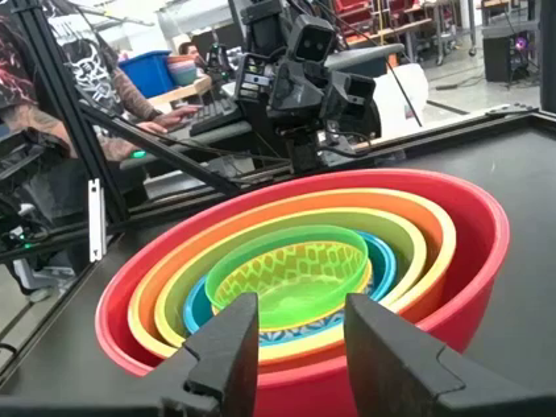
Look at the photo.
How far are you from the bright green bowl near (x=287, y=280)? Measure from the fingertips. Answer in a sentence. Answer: The fingertips are 228 millimeters from the bright green bowl near (x=287, y=280).
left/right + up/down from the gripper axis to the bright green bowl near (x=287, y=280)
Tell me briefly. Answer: Go 17 millimeters right and 92 millimeters down.
